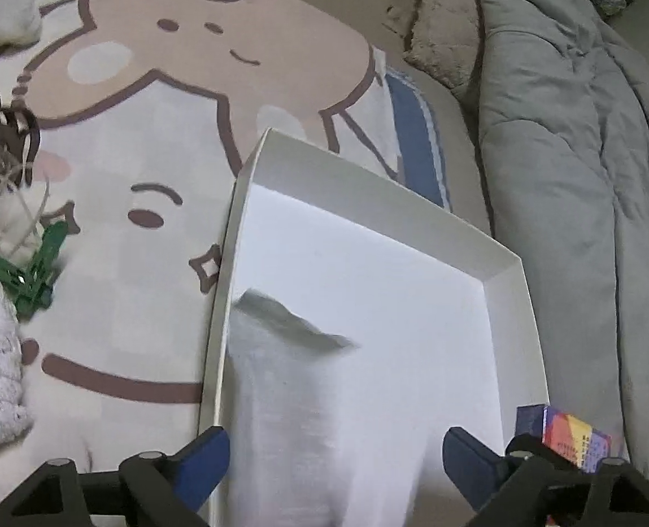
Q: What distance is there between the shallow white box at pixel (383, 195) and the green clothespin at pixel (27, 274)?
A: approx. 9.9 inches
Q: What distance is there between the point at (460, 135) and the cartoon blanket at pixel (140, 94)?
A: approx. 18.8 inches
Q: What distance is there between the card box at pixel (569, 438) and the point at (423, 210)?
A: approx. 8.4 inches
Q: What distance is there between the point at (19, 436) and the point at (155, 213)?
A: approx. 6.3 inches
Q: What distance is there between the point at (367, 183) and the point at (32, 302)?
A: approx. 9.4 inches
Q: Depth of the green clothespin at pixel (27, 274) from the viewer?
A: approx. 7.0 inches
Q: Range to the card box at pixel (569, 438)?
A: approx. 6.9 inches
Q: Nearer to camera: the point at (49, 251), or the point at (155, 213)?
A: the point at (49, 251)
